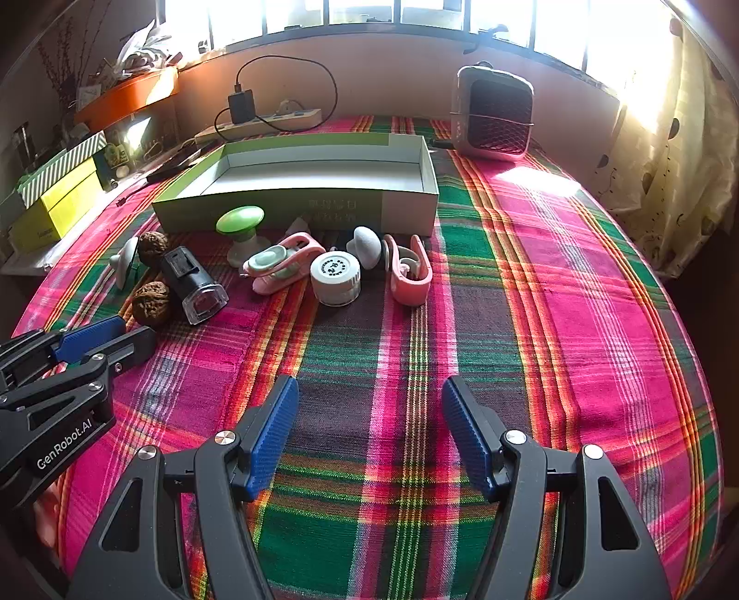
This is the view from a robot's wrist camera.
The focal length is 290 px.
**Could you tell me how far apart the small heater at <493, 103> and the power strip at <301, 119> really are?
a: 159 mm
b: 79 mm
c: 320 mm**
c: 320 mm

**What width must the gripper clear to close on the white round cap at <335, 272>? Report lengths in mm.**
25 mm.

**The small heater at <493, 103> or the power strip at <301, 119>: which one is nearer the camera?
a: the power strip
b: the small heater**
b: the small heater

**Please report the distance between the lens and the white round cap at <335, 272>.
a: 84 mm
b: 149 mm**
b: 149 mm

